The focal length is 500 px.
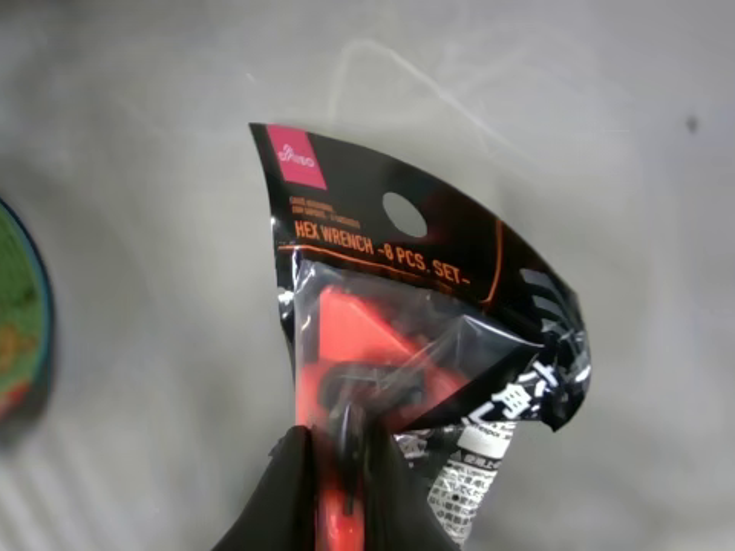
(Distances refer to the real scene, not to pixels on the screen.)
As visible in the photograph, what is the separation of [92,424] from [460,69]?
12.7 cm

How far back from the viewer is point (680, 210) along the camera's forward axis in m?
0.119

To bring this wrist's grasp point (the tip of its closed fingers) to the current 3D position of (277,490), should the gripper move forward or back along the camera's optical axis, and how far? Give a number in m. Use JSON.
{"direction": "back", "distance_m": 0.027}

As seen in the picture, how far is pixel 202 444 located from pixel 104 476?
0.096ft

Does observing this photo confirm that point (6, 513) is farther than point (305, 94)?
Yes

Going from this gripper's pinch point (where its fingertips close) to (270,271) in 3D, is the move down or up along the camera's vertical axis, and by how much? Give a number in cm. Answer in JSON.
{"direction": "up", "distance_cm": 3.5}

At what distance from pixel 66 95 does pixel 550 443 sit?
145 millimetres

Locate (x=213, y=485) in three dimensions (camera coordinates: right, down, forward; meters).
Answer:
(-0.041, 0.056, 0.130)

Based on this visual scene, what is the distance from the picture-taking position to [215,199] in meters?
0.116

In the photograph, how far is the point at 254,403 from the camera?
12.6cm

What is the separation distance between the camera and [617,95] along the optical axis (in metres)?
0.113

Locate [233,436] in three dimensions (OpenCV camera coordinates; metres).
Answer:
(-0.035, 0.042, 0.127)

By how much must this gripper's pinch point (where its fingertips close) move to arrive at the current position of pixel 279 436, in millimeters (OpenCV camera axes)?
(-17, 8, 33)

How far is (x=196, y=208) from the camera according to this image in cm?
11.6

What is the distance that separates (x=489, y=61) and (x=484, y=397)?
0.237 ft

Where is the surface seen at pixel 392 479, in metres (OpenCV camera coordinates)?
(0.004, 0.029, 0.071)

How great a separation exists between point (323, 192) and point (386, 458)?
0.055 metres

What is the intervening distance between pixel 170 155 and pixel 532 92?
8.4cm

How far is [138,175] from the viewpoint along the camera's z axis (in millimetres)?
114

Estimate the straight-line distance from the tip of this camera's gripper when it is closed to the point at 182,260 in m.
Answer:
0.059

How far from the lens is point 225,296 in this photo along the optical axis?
120 millimetres

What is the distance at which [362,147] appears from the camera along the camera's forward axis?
0.113 m

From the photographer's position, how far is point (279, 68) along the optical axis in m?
0.110

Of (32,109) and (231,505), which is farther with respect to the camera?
(231,505)
